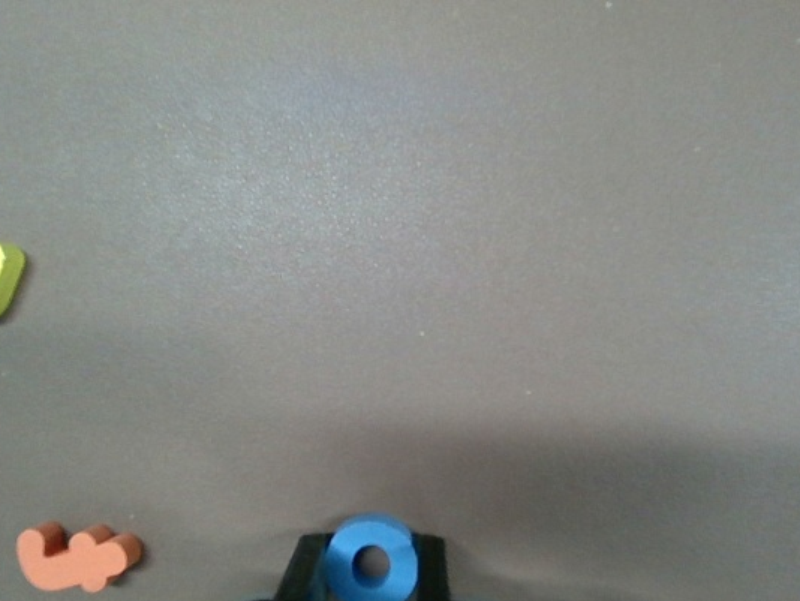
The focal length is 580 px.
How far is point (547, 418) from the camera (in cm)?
15.5
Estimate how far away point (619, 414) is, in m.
0.154
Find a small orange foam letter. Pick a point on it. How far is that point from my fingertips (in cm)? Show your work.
Where the fingertips would meet: pixel (374, 573), depth: about 16.4 cm
Small orange foam letter: pixel (98, 555), depth: about 15.7 cm
Forward = object depth - fingertip depth = 15.7 - 16.4 = -0.7 cm
Right of the fingertips: about -7.5 cm
Down from the fingertips: about -0.7 cm
Total distance = sqrt(forward^2 + right^2 + down^2) = sqrt((-0.7)^2 + (-7.5)^2 + (-0.7)^2) = 7.6 cm
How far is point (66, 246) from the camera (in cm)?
16.3
